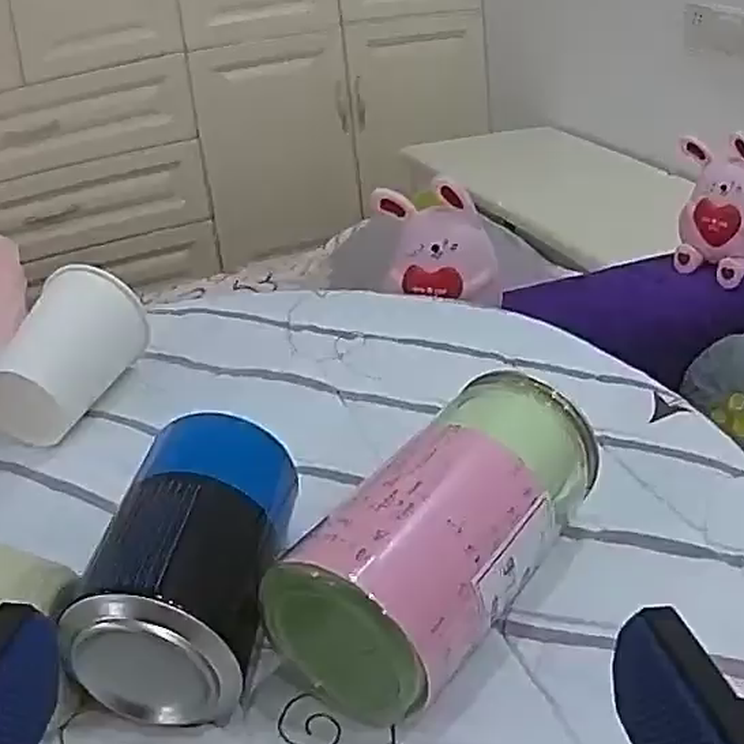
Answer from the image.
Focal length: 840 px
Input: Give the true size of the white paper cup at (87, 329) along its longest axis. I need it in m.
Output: Around 0.105m long.
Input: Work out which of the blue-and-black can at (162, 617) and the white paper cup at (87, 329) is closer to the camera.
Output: The blue-and-black can, by the look of it.
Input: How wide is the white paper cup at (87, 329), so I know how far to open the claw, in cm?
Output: 5.8cm
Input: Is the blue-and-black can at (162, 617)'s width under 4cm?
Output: no
